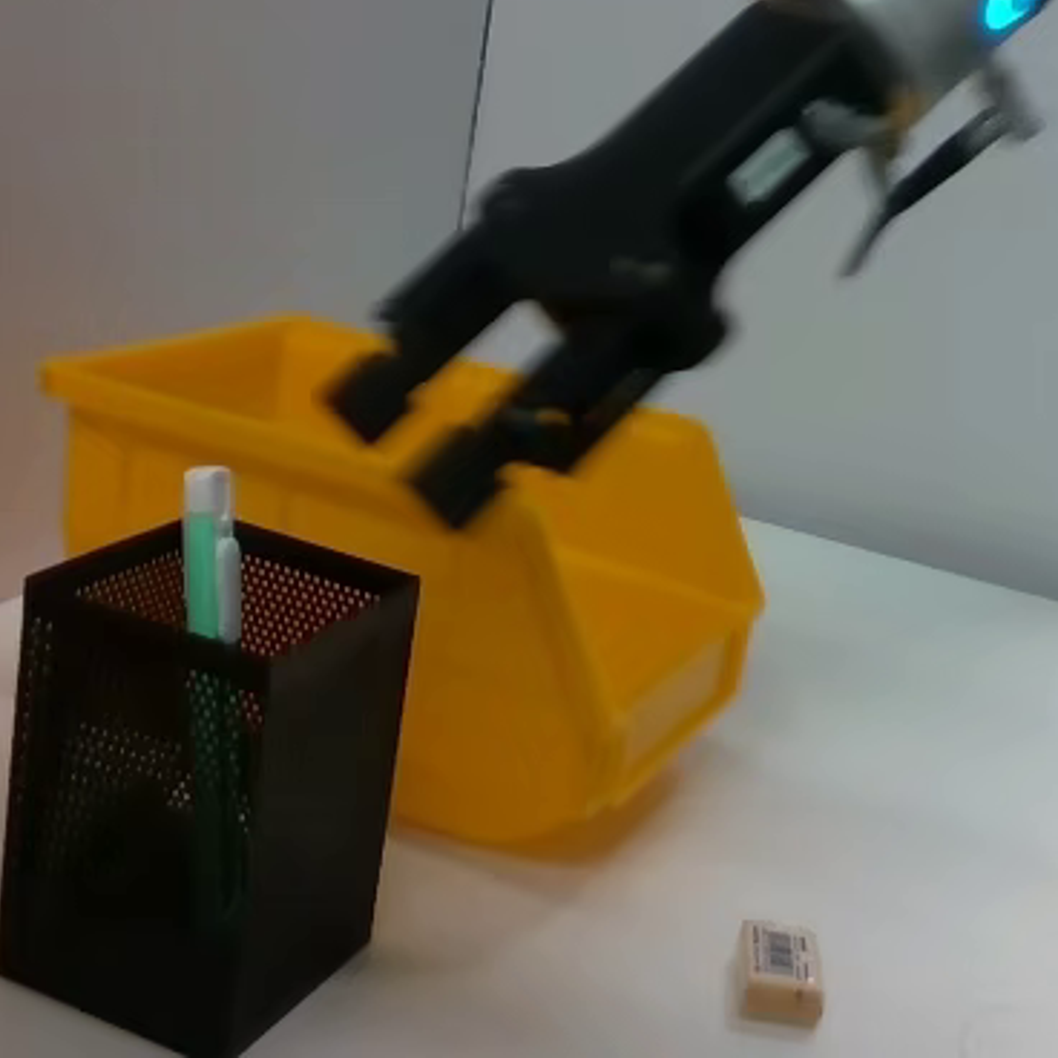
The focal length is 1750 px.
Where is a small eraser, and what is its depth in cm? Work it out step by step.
Pixel: (777, 955)
Opposite edges: (737, 969), (820, 976)
Apparent size = √((820 − 737)² + (976 − 969)²) = 83 px
Actual size ≈ 2.3 cm
Distance from the camera = focal length × actual size / apparent size = 1750 × 2.3 / 83 = 48.5 cm
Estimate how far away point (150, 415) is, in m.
0.552
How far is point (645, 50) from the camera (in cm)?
93.0
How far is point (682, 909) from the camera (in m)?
0.538
